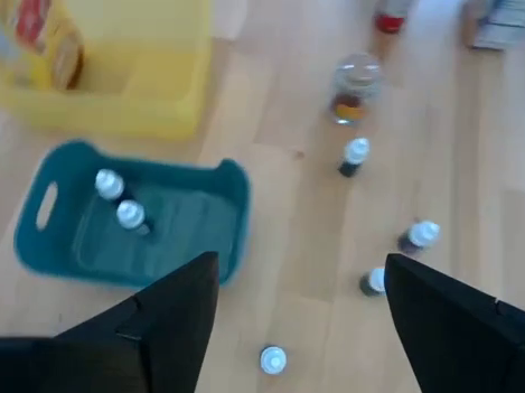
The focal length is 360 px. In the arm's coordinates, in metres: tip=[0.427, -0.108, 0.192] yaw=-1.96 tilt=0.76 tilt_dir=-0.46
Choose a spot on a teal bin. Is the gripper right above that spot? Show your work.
Teal bin: pixel (186, 224)
Spot straight below the gripper: (265, 327)
Gap right in the picture ≈ -0.068 m
Gap up in the picture ≈ 0.084 m
Picture right, in the arm's axes = (cos(yaw), sin(yaw)) = (cos(-1.96), sin(-1.96)) = (-0.379, -0.925)
Picture up, in the arm's axes = (-sin(yaw), cos(yaw)) = (0.925, -0.379)
Move = gap right · picture right + gap up · picture up = -0.068 · (-0.379, -0.925) + 0.084 · (0.925, -0.379) = (0.103, 0.031) m
Target = tip + move = (0.427, -0.108) + (0.103, 0.031) = (0.530, -0.077) m
Length of the move = √(0.103² + 0.031²) = 0.108 m
Lined up (within 0.02 m)? 0.108 ≥ 0.02, so no
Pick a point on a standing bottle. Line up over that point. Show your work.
Standing bottle: pixel (272, 361)
Spot straight below the gripper: (265, 327)
Gap right in the picture ≈ 0.003 m
Gap up in the picture ≈ -0.025 m
Picture right, in the arm's axes = (cos(yaw), sin(yaw)) = (cos(-1.96), sin(-1.96)) = (-0.379, -0.925)
Picture up, in the arm's axes = (-sin(yaw), cos(yaw)) = (0.925, -0.379)
Move = gap right · picture right + gap up · picture up = 0.003 · (-0.379, -0.925) + (-0.025) · (0.925, -0.379) = (-0.024, 0.007) m
Target = tip + move = (0.427, -0.108) + (-0.024, 0.007) = (0.403, -0.101) m
Length of the move = √((-0.024)² + 0.007²) = 0.025 m
Already lined up (within 0.02 m)? 0.025 ≥ 0.02, so no
